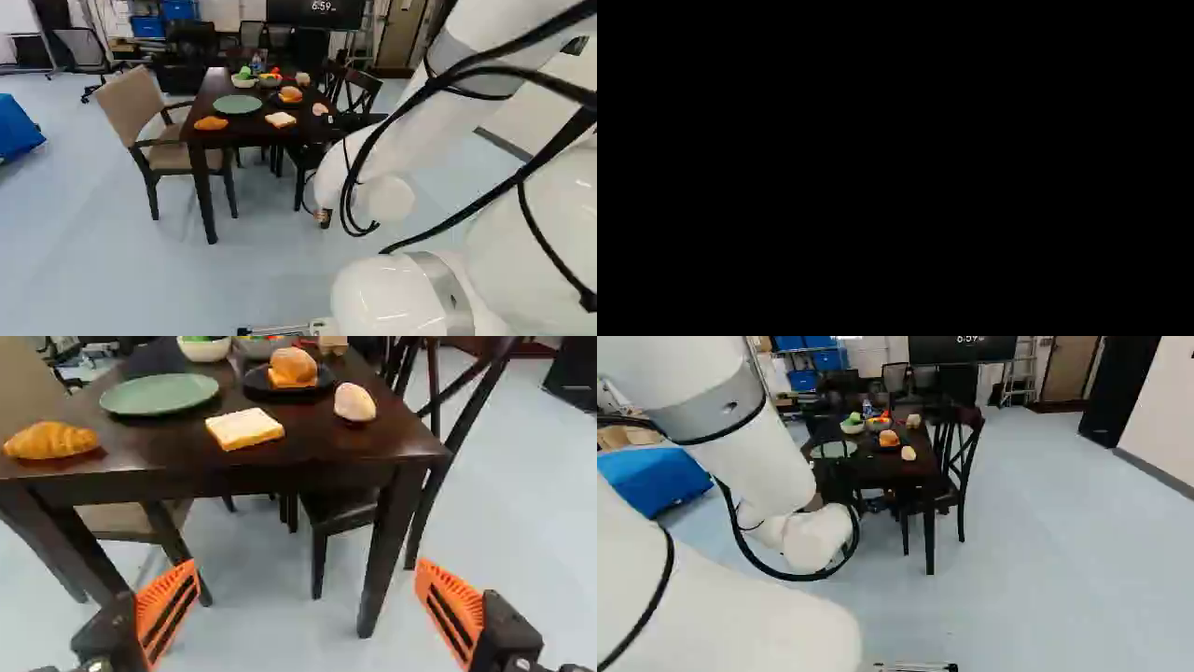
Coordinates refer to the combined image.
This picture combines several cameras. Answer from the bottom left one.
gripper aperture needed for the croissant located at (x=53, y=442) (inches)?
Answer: 2.4
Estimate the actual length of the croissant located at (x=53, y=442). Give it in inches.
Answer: 5.8
